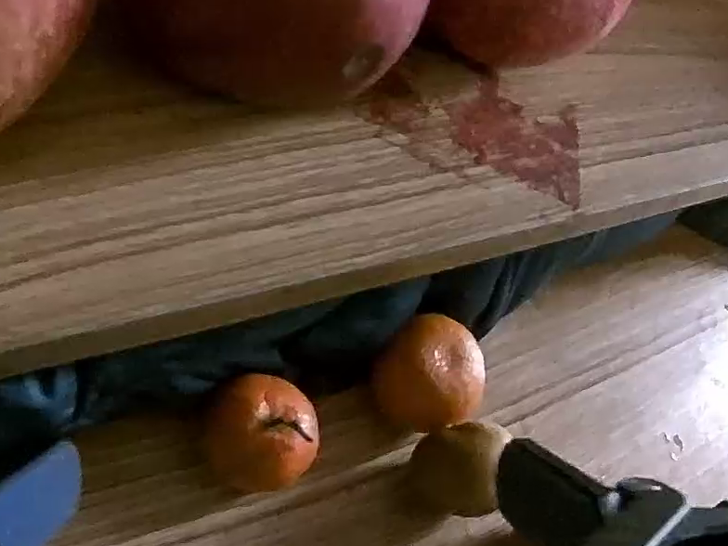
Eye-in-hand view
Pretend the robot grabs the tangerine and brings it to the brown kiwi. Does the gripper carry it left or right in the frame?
Right

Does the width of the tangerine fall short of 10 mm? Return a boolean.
False

